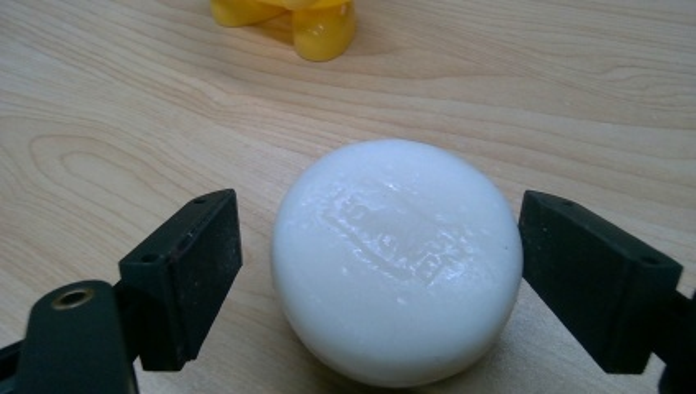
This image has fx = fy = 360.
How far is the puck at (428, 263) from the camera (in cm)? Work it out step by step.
Real size ≈ 6.0 cm
Endpoints: (273, 263), (521, 263)
Size in the image = 521 − 273 = 248 px
Depth = focal length × real size / size in the image = 360 × 6.0 / 248 = 8.7 cm
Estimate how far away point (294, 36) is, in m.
0.180
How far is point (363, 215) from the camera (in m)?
0.089
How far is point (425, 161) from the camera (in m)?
0.098
